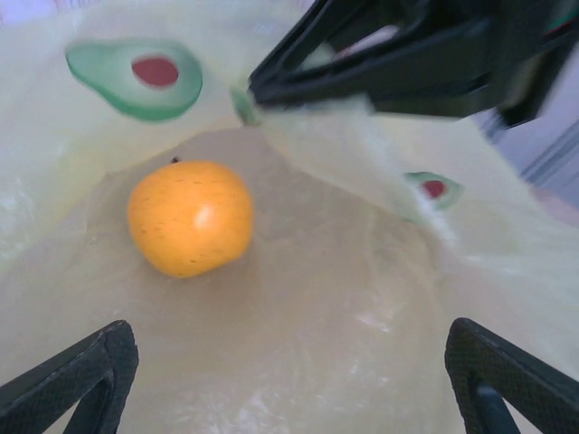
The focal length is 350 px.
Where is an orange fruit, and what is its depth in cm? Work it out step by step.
Position in the image: (190, 212)
Edges: (133, 240), (249, 193)
Span in pixels = √((249 - 133)² + (240 - 193)²) = 125 px
Actual span ≈ 7.7 cm
Distance from the camera = focal length × actual span / span in pixels = 350 × 7.7 / 125 = 21.6 cm
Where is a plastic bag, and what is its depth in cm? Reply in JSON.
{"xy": [396, 228], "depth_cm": 30.7}
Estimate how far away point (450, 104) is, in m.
0.120
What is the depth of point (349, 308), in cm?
25.6
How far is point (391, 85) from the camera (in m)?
0.115
